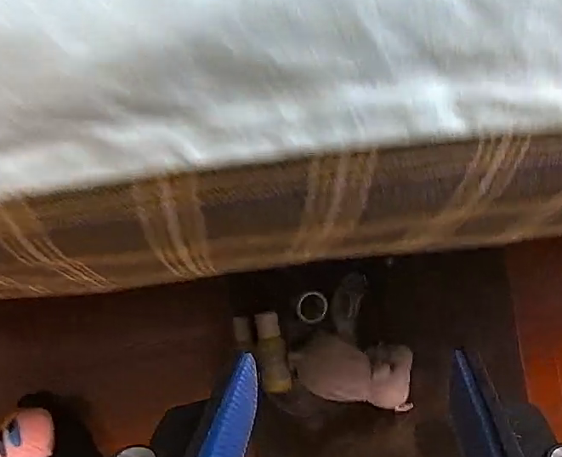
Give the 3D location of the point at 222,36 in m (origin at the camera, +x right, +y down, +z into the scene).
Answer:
(-0.011, -0.033, 0.087)

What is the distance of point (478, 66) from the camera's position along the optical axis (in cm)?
9.9

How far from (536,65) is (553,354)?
0.588m

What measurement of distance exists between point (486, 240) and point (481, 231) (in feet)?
0.051

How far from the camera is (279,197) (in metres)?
0.123

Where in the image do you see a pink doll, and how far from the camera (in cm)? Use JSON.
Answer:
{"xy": [28, 442], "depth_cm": 42.8}

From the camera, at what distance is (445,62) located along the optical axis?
0.321 ft

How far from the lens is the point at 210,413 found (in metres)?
0.098

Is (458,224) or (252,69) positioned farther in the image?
(458,224)

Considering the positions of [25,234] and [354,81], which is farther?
[25,234]

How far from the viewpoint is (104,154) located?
99 millimetres

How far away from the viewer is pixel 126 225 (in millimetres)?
123

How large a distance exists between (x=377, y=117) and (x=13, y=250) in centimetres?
9.8

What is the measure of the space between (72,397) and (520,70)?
0.554 metres

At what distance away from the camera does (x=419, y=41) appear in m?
0.094

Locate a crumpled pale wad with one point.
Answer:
[355,372]

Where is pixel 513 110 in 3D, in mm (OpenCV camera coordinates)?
(51, -27, 107)

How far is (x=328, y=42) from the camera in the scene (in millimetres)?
91

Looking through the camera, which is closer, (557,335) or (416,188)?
(416,188)
